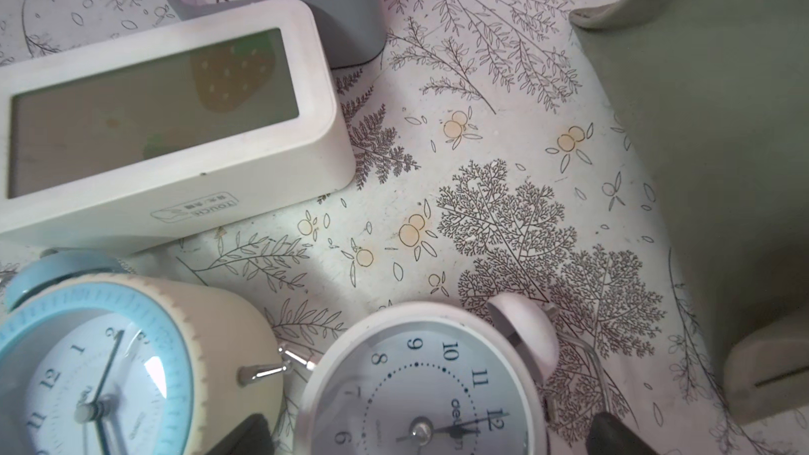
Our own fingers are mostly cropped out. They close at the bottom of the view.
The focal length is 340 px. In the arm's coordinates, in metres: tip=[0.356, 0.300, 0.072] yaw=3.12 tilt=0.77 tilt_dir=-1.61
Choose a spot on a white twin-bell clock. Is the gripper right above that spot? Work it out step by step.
White twin-bell clock: pixel (419, 434)
Going straight down, the gripper lands at: (430, 430)
Offset right in the image ~ -0.004 m
Offset up in the image ~ -0.001 m
Image right, in the arm's axes = (cos(yaw), sin(yaw)) = (cos(3.12), sin(3.12)) = (-1.000, 0.022)
Image up, in the arm's axes = (-sin(yaw), cos(yaw)) = (-0.022, -1.000)
Move = offset right * image right + offset up * image up = -0.004 * (-1.000, 0.022) + (-0.001) * (-0.022, -1.000) = (0.004, 0.001) m
Goal = tip + move = (0.356, 0.300) + (0.004, 0.001) = (0.360, 0.301) m
Distance to move = sqrt(0.004**2 + 0.001**2) = 0.004 m
Lined up (within 0.02 m)? 0.004 < 0.02, so yes
